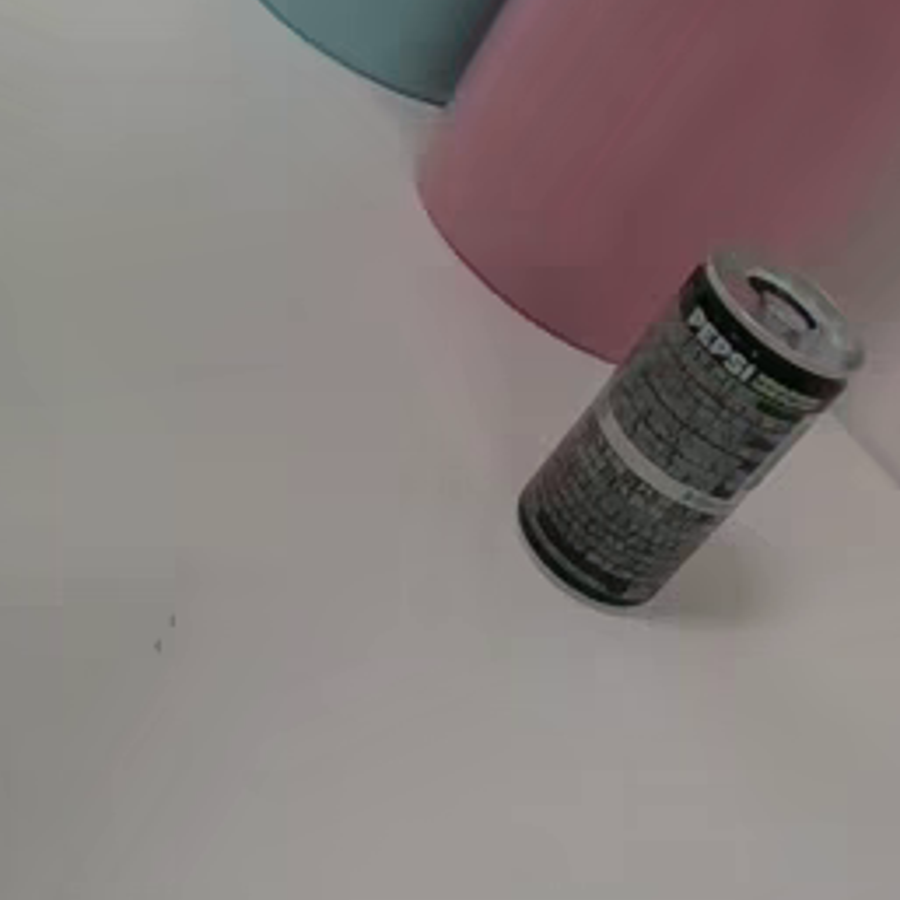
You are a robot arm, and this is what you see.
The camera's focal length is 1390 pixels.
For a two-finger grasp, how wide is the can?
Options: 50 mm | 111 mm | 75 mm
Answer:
50 mm
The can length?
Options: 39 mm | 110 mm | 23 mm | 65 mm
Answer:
110 mm
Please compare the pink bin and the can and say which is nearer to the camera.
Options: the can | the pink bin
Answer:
the can
